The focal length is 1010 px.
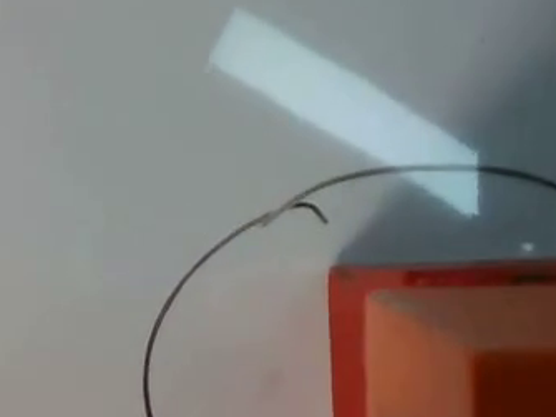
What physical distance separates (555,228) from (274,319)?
0.211 ft

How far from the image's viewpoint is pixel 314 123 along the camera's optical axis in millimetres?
216

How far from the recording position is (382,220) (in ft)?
0.71

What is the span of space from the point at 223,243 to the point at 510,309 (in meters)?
0.10

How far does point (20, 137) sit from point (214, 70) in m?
0.04

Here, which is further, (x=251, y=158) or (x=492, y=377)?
(x=251, y=158)

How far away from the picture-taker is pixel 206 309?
0.688 feet

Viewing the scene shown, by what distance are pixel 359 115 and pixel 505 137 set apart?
0.03 meters

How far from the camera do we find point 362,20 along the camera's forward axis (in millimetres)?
219

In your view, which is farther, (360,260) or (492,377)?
(360,260)

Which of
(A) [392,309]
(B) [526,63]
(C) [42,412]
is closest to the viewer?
(A) [392,309]

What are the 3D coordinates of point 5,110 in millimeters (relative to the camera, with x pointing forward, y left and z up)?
(206, 55, 20)

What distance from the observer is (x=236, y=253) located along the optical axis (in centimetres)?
21.1

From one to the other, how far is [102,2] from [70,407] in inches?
3.28

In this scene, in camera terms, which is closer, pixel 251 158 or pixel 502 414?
pixel 502 414

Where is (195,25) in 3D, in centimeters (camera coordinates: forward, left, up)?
(21.3, 1.7, 3.8)

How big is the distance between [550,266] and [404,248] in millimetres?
31

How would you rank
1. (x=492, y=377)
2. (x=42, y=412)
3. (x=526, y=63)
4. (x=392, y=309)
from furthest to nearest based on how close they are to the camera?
(x=526, y=63) > (x=42, y=412) > (x=392, y=309) > (x=492, y=377)

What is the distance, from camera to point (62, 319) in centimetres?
20.5

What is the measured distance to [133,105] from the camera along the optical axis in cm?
21.0

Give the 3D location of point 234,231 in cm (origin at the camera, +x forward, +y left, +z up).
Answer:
(21.2, 0.9, -0.5)

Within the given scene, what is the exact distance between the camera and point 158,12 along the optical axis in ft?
0.70

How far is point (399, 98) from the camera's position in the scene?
219 millimetres
